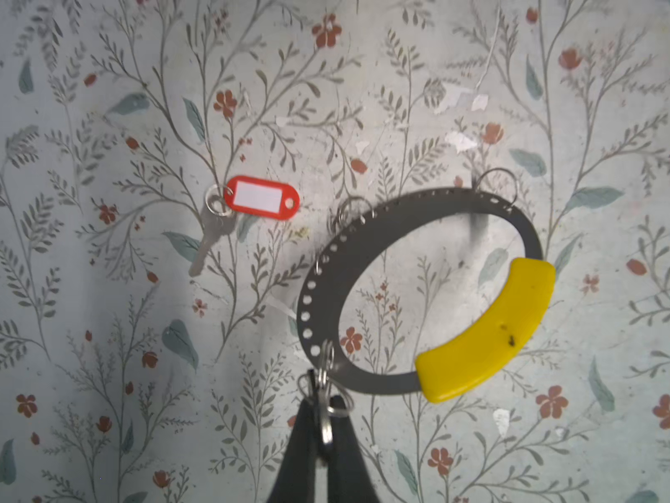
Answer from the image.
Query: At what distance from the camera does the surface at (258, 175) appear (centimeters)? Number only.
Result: 17.9
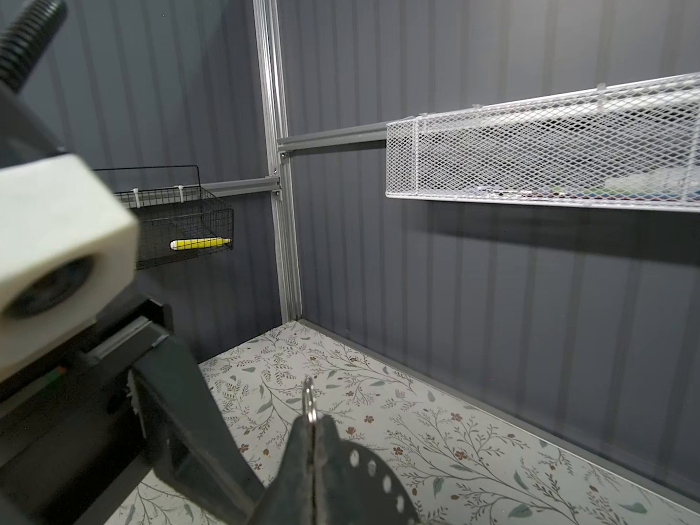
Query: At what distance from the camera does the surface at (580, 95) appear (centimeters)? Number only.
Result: 39.7
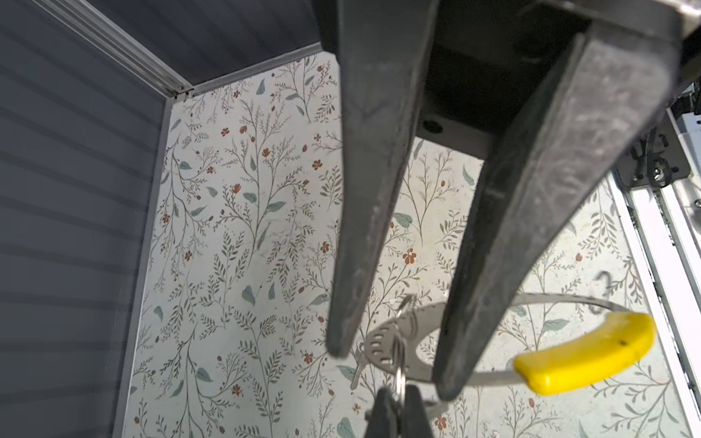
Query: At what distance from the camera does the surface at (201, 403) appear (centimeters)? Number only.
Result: 50.5
